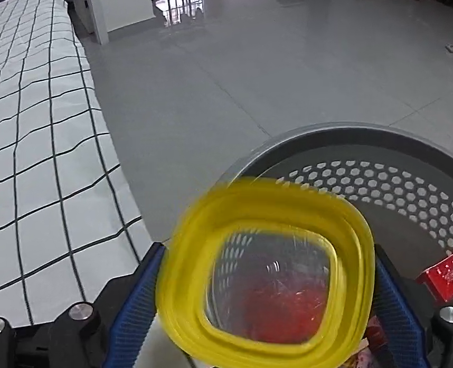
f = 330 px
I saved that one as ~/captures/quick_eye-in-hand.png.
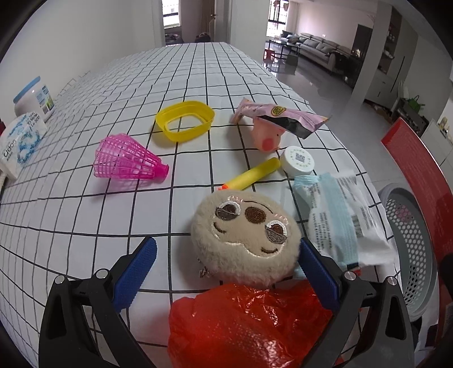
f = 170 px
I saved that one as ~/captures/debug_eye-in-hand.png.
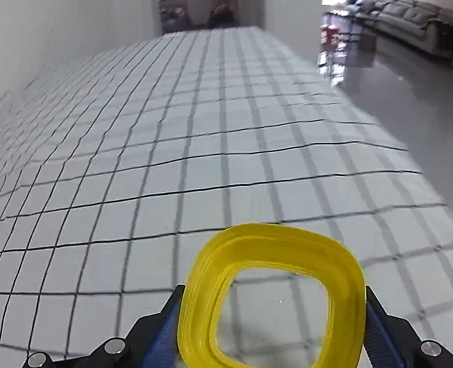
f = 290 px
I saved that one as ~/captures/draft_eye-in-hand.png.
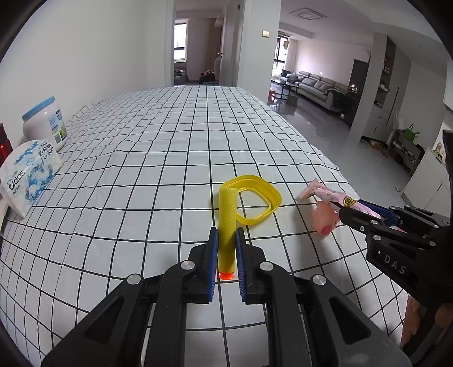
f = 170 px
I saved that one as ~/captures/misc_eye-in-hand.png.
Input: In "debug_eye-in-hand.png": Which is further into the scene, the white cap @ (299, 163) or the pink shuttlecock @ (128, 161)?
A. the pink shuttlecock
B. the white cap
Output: B
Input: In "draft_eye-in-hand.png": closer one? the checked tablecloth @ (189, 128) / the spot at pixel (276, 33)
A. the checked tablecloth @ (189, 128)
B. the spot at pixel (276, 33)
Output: A
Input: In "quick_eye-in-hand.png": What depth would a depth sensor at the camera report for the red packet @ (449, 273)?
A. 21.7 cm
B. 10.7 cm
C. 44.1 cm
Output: A
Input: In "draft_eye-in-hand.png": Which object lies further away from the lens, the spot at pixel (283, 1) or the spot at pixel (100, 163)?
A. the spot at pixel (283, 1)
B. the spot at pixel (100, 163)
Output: A
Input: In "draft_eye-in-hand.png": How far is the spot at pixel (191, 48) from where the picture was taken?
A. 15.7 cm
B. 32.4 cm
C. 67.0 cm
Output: C
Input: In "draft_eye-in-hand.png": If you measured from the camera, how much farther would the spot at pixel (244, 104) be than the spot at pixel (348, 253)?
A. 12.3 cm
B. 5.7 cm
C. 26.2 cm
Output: C
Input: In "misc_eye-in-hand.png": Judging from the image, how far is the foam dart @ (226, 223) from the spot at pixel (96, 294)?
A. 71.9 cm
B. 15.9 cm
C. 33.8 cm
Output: B
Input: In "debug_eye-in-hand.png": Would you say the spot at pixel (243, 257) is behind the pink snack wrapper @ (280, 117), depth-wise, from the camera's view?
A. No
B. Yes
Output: A
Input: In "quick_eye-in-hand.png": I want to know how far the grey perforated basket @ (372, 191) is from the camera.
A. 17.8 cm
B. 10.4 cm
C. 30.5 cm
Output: C
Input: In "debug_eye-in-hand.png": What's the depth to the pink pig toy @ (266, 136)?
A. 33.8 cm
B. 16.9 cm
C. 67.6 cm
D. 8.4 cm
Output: B
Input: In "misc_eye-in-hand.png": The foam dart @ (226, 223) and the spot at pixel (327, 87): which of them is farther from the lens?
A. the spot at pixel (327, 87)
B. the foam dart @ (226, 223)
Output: A
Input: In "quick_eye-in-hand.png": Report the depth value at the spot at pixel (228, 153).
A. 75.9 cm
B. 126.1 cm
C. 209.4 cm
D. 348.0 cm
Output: B
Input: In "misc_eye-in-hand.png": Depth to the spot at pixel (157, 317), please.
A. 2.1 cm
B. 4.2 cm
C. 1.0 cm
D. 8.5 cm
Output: B
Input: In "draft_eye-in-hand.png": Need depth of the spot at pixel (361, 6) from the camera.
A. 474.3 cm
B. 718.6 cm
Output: A
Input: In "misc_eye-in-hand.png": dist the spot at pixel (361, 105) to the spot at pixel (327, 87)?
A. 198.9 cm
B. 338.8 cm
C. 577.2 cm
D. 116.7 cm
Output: A
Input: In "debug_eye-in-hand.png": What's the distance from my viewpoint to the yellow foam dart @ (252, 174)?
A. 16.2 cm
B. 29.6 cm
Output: A
